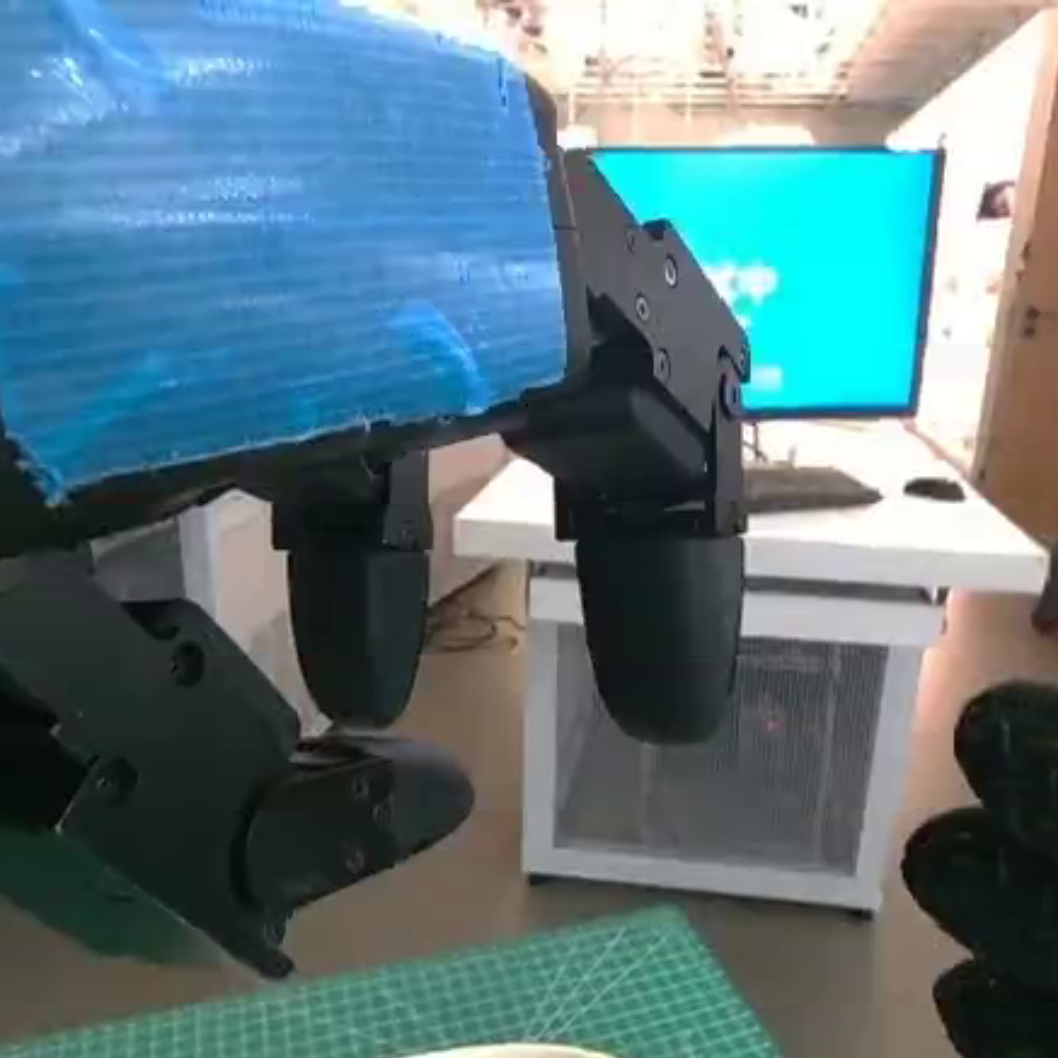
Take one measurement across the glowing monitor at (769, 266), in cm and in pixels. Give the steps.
Physical span ≈ 33.6 cm
Endpoints: (768, 146), (772, 417)
Span in pixels = √((772 - 768)² + (417 - 146)²) = 271 px
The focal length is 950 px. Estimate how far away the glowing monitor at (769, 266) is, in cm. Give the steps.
Distance from the camera = focal length · physical span / span in pixels = 950 · 33.6 / 271 = 117.8 cm
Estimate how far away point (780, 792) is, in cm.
155.9
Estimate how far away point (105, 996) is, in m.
1.36
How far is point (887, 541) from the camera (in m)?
1.16
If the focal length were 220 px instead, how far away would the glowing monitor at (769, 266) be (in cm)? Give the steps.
Distance from the camera = focal length · physical span / span in pixels = 220 · 33.6 / 271 = 27.3 cm
